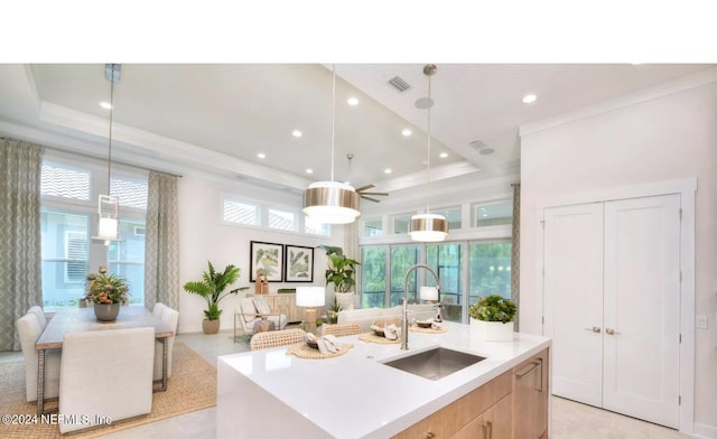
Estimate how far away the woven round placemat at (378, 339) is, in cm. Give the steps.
Endpoints: (357, 336), (400, 341)
Actual size ≈ 31.1 cm
Apparent size = √((400 − 357)² + (341 − 336)²) = 43 px
Focal length ≈ 340 px
Depth = focal length × actual size ÷ apparent size = 340 × 31.1 ÷ 43 = 245.9 cm
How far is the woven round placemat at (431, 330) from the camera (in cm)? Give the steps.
Endpoints: (410, 329), (447, 331)
Actual size ≈ 31.4 cm
Apparent size = √((447 − 410)² + (331 − 329)²) = 37 px
Depth = focal length × actual size ÷ apparent size = 340 × 31.4 ÷ 37 = 288.5 cm
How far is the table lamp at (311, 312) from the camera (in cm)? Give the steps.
Endpoints: (310, 286), (310, 333)
Actual size ≈ 37.0 cm
Apparent size = 333 − 286 = 47 px
Depth = focal length × actual size ÷ apparent size = 340 × 37.0 ÷ 47 = 267.7 cm
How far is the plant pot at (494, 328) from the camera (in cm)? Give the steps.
Endpoints: (470, 328), (514, 332)
Actual size ≈ 33.0 cm
Apparent size = √((514 − 470)² + (332 − 328)²) = 44 px
Depth = focal length × actual size ÷ apparent size = 340 × 33.0 ÷ 44 = 255.0 cm
